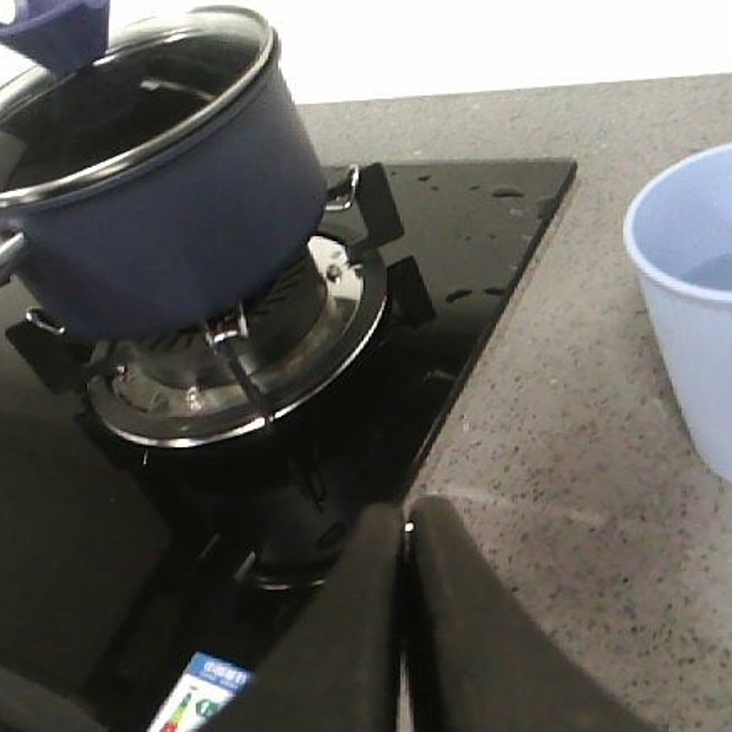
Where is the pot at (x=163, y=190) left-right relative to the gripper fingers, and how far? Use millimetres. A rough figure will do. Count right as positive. -99
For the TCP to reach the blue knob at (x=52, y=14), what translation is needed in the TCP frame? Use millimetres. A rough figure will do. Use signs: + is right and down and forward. (-145, -77, +271)
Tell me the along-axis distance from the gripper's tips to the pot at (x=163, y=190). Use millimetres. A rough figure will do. 240
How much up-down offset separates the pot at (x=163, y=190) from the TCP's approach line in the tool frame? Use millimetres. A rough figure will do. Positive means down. -10
